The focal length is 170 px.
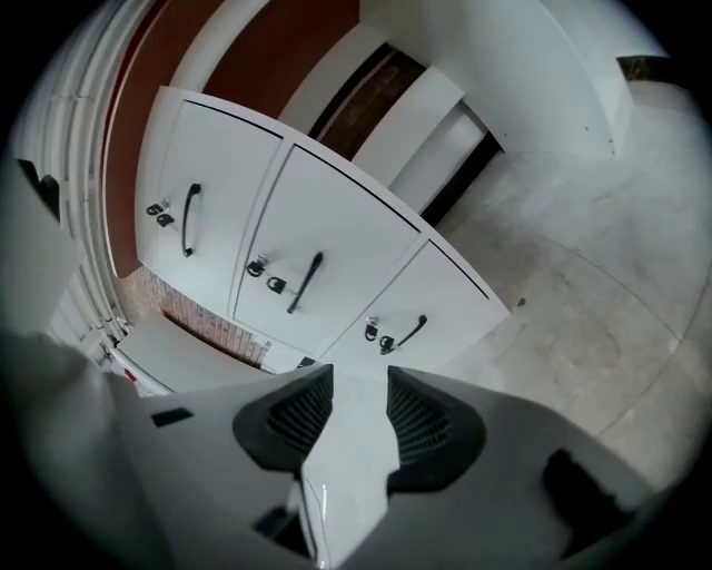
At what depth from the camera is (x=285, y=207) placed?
17.4 cm

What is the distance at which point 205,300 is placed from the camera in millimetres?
244

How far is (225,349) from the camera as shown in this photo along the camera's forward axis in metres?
1.25

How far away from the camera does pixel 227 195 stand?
6.26 inches

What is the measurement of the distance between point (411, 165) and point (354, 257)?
0.58 m

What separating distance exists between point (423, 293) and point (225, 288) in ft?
1.03

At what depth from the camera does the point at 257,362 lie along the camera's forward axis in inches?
52.77

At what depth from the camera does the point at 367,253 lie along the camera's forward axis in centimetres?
20.9

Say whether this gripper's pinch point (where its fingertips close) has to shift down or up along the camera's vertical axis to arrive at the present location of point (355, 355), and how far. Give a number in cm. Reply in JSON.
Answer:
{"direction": "down", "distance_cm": 9.0}

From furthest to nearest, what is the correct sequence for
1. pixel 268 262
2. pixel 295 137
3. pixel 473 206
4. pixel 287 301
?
pixel 473 206 > pixel 287 301 > pixel 268 262 > pixel 295 137

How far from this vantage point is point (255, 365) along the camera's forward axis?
135.5cm

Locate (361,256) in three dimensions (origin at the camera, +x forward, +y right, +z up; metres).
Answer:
(0.212, 0.002, 0.036)

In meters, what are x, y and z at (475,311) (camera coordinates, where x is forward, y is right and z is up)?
(0.269, 0.211, -0.048)

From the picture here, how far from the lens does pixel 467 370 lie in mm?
307

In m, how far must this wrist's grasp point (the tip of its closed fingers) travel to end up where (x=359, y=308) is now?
0.15

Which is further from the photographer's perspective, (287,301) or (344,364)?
(344,364)

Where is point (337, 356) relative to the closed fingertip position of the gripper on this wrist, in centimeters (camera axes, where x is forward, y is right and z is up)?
(22.0, -3.7, -9.4)

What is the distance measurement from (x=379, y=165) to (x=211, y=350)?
1.77 meters

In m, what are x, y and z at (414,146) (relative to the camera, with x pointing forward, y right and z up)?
(0.439, 0.178, 0.448)

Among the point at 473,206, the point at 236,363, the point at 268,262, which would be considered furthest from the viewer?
the point at 236,363

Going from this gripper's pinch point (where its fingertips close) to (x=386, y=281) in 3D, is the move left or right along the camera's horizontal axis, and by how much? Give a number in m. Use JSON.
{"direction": "right", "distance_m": 0.045}

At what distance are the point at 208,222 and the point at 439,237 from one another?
1.004ft

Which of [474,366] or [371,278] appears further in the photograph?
[474,366]

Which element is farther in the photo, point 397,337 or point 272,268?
point 397,337

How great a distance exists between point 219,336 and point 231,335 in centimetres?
16.1

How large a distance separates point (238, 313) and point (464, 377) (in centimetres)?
47.3

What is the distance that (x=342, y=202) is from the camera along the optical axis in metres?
0.17
